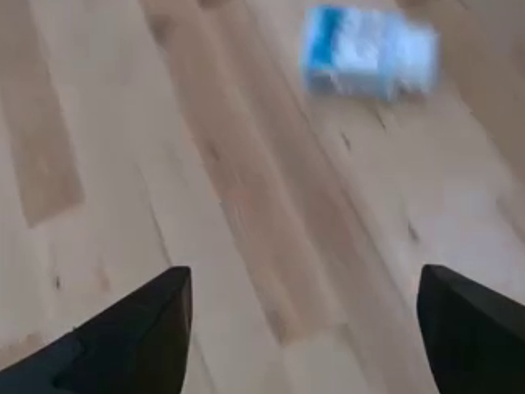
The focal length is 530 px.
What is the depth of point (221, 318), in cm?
32.5
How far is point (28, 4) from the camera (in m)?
0.46
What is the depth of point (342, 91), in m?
0.36
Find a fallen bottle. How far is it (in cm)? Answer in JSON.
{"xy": [371, 51], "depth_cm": 33.1}
